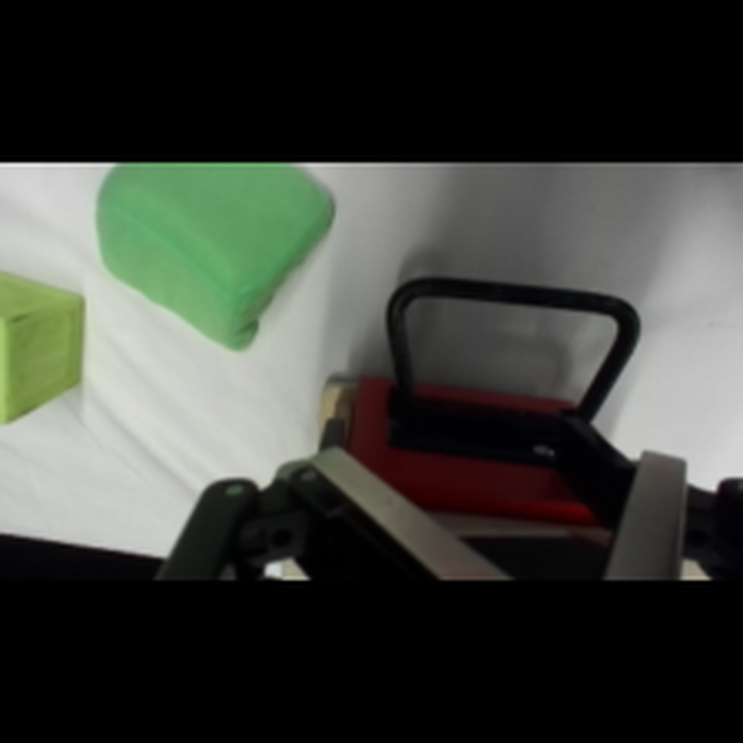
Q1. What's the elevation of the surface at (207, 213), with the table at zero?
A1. 1.5 in.

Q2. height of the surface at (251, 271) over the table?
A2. 1.7 in.

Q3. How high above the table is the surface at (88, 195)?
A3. 0.0 in.

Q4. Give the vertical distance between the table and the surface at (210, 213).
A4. 1.5 in.

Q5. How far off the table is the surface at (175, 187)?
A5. 1.5 in.

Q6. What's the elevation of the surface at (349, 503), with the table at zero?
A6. 5.6 in.

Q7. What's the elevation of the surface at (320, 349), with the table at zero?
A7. 0.0 in.

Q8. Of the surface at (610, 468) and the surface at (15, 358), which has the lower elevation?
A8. The surface at (15, 358).

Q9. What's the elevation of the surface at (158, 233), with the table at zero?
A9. 1.7 in.

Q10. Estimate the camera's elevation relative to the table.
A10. 8.8 in.

